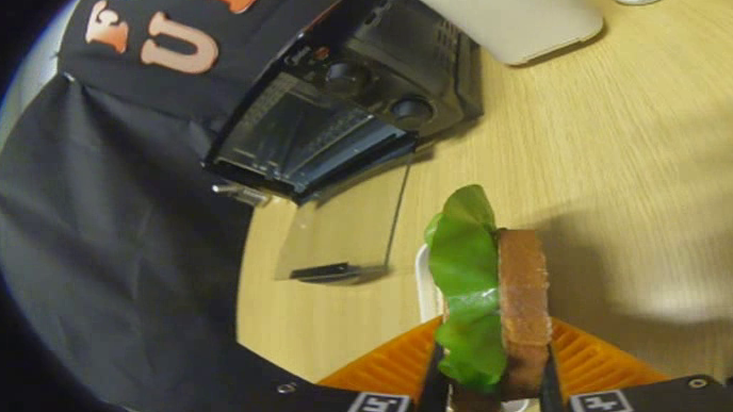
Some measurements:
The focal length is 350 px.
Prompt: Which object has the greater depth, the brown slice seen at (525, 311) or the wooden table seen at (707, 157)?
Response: The wooden table

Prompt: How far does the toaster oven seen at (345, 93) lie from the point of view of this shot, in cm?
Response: 27.8cm

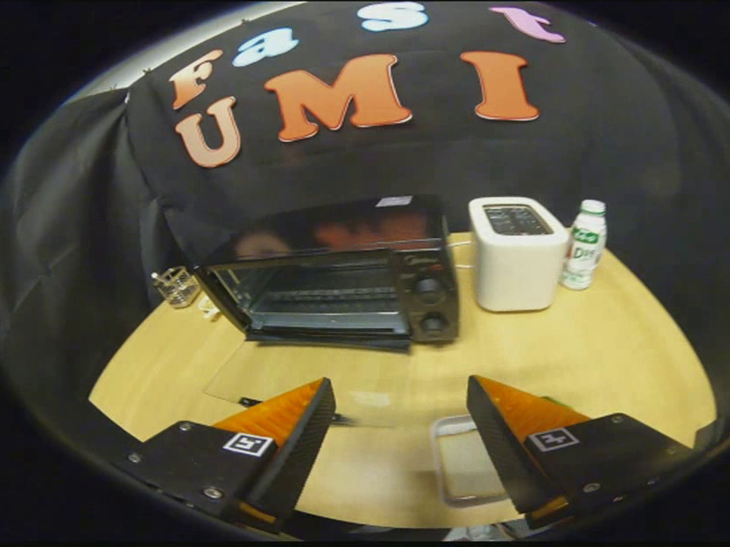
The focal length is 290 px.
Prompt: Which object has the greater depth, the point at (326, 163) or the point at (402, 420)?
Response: The point at (326, 163)

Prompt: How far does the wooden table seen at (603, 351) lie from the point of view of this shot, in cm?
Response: 28.2cm

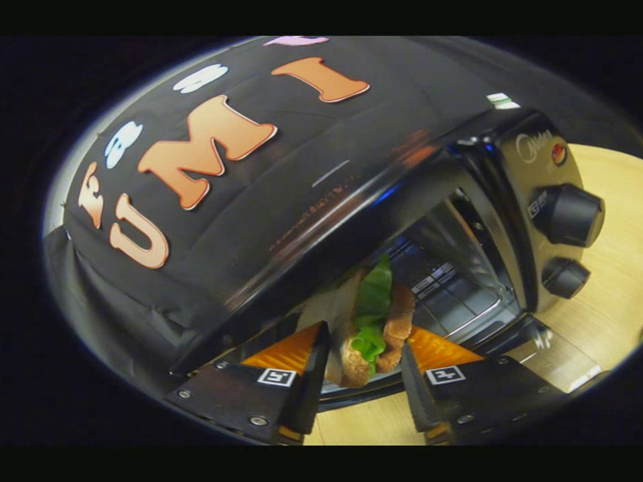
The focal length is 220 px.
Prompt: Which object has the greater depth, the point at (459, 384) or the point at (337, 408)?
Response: The point at (337, 408)

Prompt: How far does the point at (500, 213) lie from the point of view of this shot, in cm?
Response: 6.8cm

